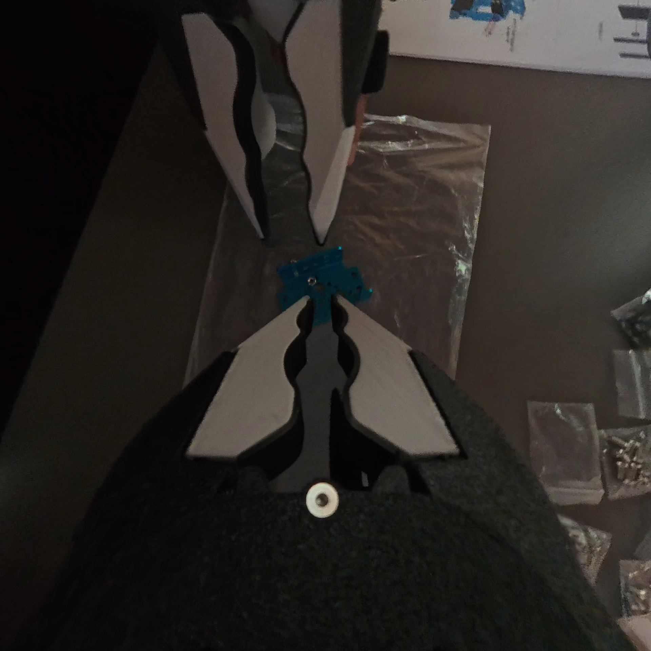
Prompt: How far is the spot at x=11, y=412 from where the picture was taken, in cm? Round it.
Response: roughly 19 cm

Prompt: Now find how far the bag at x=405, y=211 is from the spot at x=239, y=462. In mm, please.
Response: roughly 183 mm

